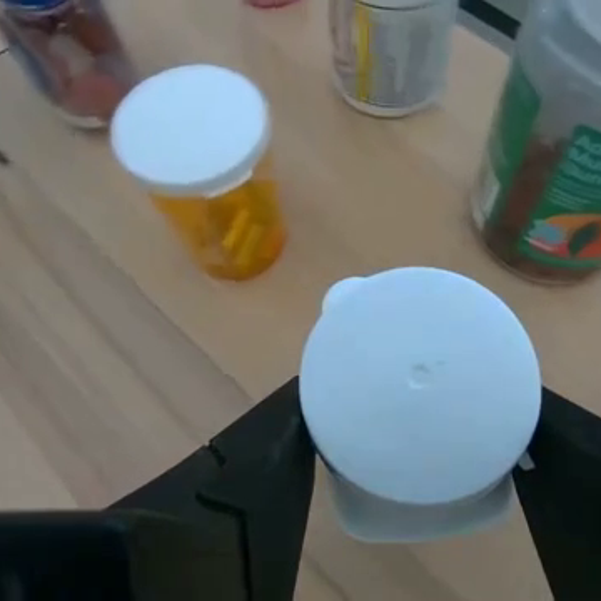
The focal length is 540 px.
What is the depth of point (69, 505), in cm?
22.0
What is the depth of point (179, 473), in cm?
6.6
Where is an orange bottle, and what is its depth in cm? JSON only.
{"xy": [189, 139], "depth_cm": 15.6}
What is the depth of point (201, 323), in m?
0.206
